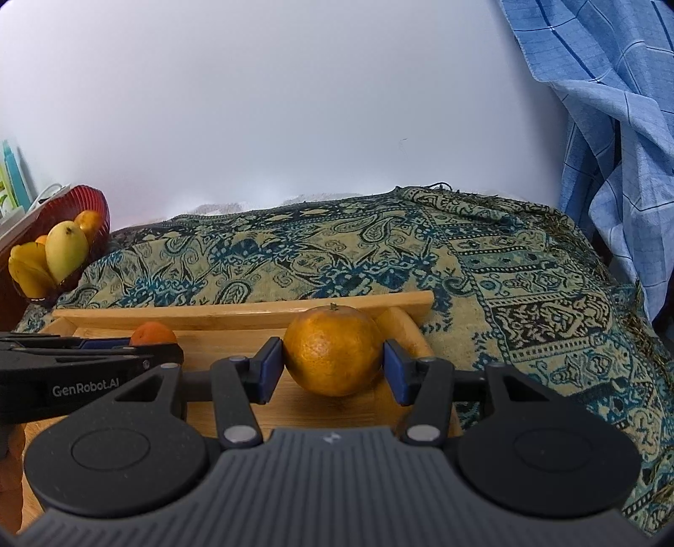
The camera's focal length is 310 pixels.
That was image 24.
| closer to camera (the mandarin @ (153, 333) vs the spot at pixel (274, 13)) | mandarin @ (153, 333) |
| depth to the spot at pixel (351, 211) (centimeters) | 39.5 |
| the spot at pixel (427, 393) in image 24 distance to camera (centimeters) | 7.5 |
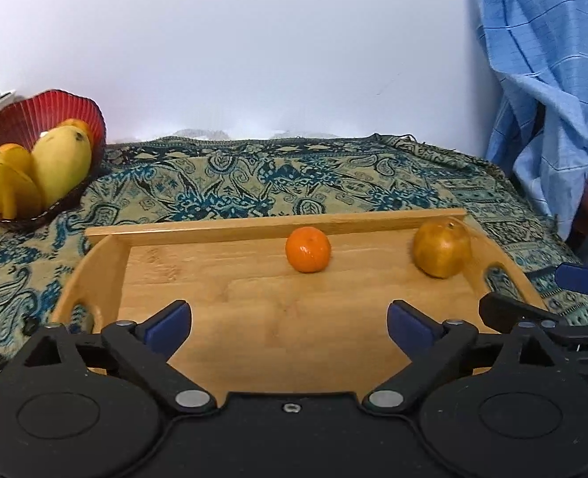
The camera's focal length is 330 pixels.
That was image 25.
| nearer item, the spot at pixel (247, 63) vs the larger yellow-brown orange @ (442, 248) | larger yellow-brown orange @ (442, 248) |
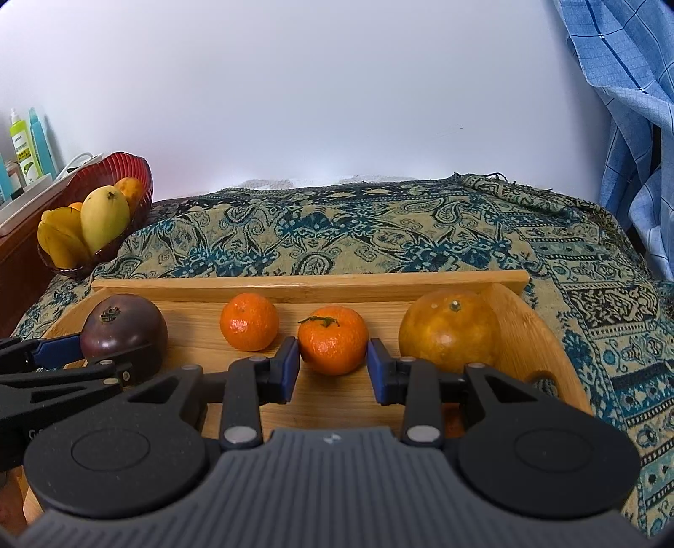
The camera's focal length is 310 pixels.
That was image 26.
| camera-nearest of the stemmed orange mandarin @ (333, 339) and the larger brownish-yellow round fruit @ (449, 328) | larger brownish-yellow round fruit |
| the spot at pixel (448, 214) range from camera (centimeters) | 32.3 |
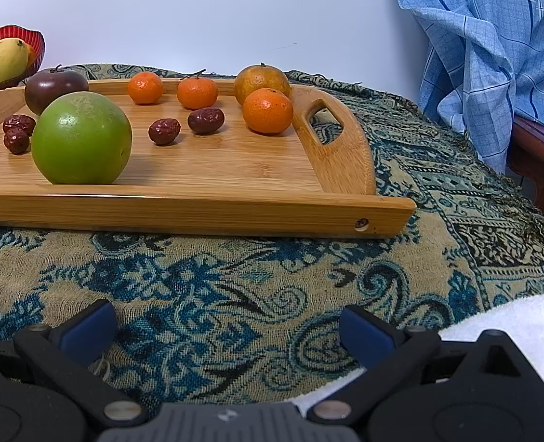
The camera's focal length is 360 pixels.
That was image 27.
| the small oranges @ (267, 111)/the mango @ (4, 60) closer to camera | small oranges |
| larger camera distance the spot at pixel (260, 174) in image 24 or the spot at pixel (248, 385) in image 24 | spot at pixel (260, 174) in image 24 |
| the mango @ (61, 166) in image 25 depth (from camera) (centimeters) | 28.7 |
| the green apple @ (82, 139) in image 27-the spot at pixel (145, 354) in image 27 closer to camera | spot at pixel (145, 354) in image 27 |
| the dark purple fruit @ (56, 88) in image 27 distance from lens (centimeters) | 27.3 |
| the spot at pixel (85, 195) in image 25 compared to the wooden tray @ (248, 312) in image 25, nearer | wooden tray @ (248, 312) in image 25 |
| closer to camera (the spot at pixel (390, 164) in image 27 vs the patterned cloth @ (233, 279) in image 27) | patterned cloth @ (233, 279) in image 27 |
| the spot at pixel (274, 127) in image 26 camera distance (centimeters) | 47.1 |
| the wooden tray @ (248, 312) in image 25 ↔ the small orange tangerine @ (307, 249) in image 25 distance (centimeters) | 6.6 |
